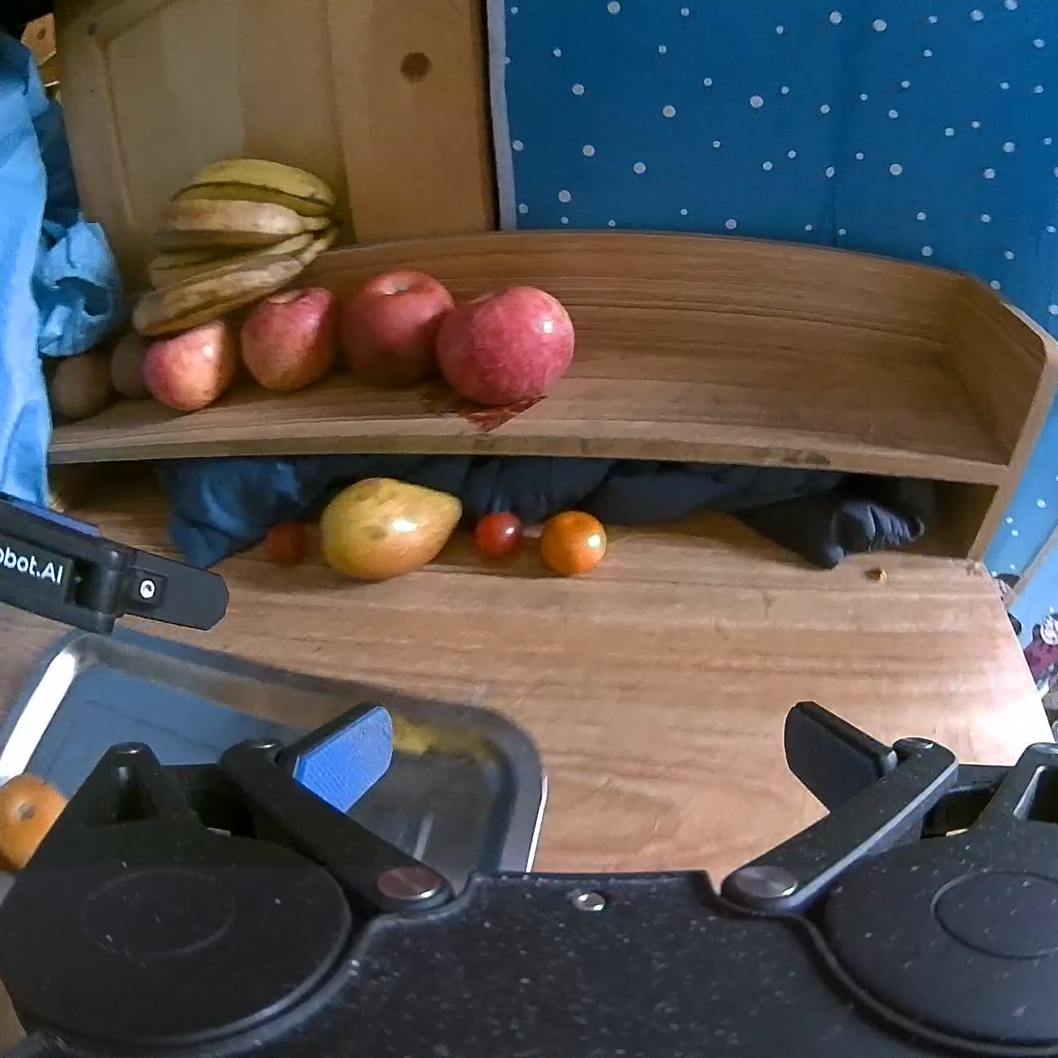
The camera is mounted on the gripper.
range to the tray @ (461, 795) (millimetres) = 224
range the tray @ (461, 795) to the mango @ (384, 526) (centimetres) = 13.0
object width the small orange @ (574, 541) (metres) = 0.033
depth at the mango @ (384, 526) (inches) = 11.0
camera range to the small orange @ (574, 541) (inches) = 11.8
